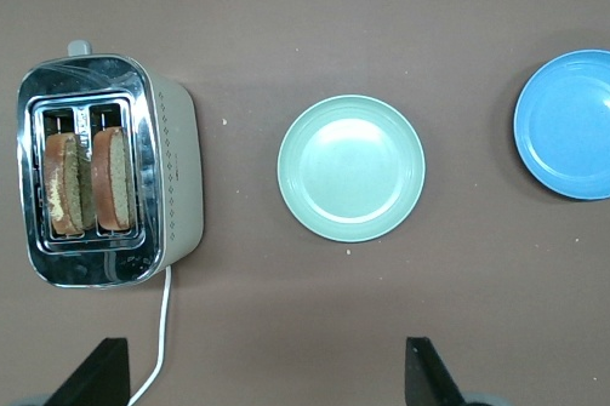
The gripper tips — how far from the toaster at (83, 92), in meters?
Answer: 0.417 m, roughly.
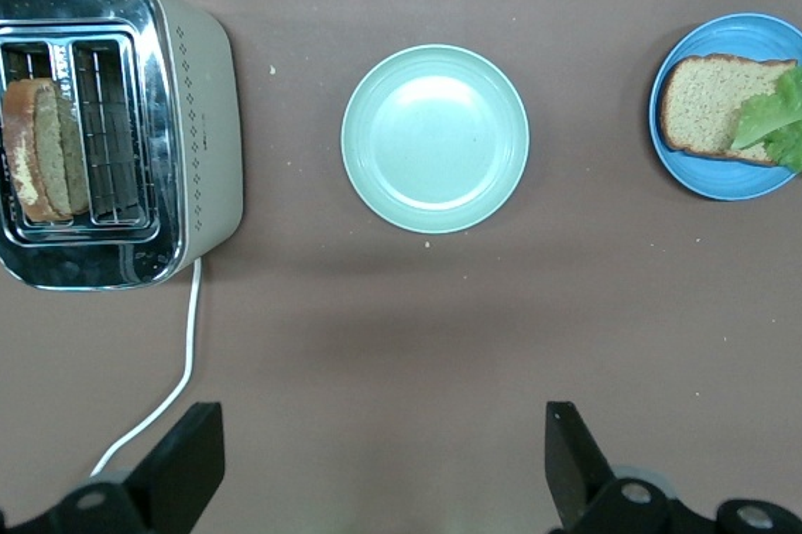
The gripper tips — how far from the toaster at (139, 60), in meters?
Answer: 0.355 m, roughly.
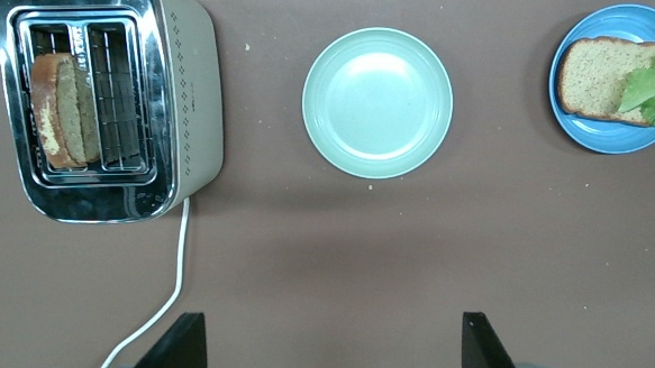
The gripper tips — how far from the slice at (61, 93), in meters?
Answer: 0.348 m, roughly.
